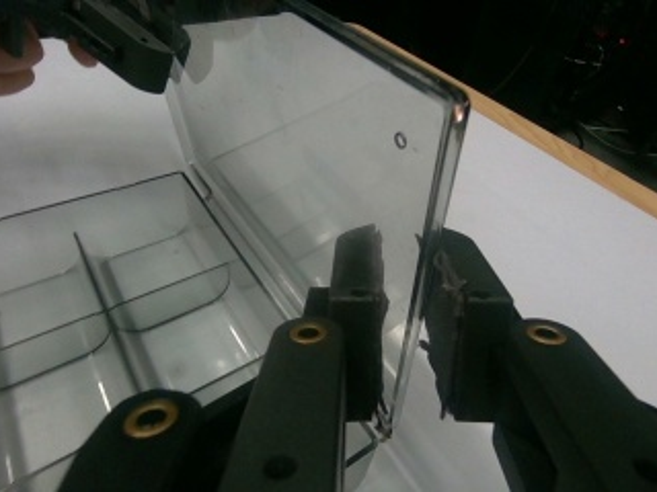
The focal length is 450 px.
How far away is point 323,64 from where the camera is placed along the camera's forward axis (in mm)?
89

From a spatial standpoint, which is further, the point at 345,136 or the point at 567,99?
the point at 567,99

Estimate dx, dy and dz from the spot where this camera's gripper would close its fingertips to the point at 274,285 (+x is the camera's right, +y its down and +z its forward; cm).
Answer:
(-4.0, 1.1, 8.7)

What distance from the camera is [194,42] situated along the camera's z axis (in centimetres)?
18.1

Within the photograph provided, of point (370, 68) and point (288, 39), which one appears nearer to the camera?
point (370, 68)

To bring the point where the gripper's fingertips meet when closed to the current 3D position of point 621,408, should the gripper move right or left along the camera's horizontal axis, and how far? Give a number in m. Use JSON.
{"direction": "right", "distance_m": 0.022}

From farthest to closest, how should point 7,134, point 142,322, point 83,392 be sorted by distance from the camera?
point 7,134 > point 142,322 > point 83,392

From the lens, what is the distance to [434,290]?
8.7 centimetres

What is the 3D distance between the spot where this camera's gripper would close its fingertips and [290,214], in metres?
0.06

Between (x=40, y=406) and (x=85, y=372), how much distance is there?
0.02 metres

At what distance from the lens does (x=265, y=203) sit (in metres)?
0.18

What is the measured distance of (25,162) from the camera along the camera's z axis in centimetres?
32.3

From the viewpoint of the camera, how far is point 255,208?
194 millimetres

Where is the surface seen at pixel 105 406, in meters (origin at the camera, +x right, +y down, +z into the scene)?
(-0.095, 0.069, 0.197)

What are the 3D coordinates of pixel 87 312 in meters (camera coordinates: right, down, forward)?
(-0.122, 0.034, 0.234)

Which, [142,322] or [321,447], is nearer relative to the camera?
[321,447]

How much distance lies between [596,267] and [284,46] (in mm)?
267

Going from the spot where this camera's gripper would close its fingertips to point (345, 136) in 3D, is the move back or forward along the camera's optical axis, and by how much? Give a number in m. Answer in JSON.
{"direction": "back", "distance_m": 0.020}

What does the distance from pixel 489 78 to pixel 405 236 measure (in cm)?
172.0

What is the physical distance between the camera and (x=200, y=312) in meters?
0.24

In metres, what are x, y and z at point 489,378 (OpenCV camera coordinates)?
(0.029, 0.024, 0.079)

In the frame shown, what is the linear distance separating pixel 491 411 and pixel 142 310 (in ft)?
0.65

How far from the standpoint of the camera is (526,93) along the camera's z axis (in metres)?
1.54

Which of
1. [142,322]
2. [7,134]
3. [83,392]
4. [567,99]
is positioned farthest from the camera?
[567,99]

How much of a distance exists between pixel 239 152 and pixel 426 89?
0.13 meters

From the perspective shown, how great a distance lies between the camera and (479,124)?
41.9cm
